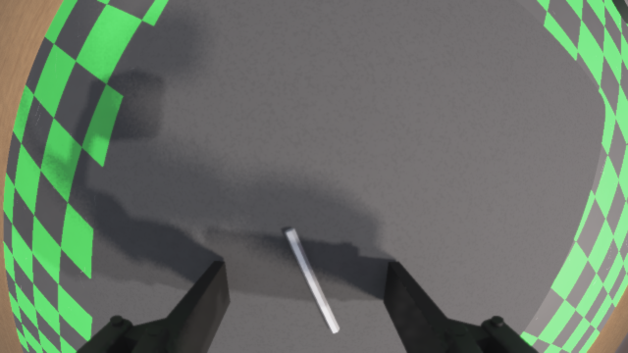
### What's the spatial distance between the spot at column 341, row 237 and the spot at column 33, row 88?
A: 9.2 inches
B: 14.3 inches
A: 9.2 inches

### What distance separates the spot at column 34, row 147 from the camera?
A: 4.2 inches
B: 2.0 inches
A: 4.2 inches

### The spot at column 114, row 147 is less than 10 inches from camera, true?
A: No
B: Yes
B: Yes

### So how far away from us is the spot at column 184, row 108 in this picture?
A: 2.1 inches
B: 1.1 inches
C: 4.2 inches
C: 4.2 inches

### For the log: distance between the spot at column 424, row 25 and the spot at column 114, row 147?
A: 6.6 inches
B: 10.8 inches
A: 6.6 inches

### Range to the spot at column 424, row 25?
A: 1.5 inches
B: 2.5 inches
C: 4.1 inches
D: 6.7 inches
C: 4.1 inches

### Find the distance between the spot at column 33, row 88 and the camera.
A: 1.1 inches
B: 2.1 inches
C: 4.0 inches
C: 4.0 inches

